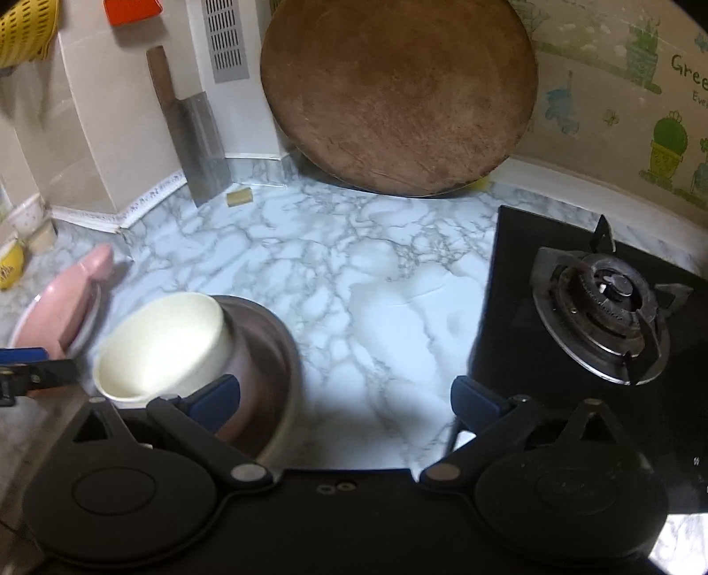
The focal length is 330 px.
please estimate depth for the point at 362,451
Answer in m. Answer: 0.242 m or so.
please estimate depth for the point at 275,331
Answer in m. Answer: 0.260 m or so.
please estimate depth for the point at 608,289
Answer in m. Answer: 0.282 m or so.
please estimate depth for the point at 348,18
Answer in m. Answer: 0.308 m or so.
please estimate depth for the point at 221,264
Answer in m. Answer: 0.421 m or so.
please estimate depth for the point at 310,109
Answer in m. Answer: 0.431 m or so.
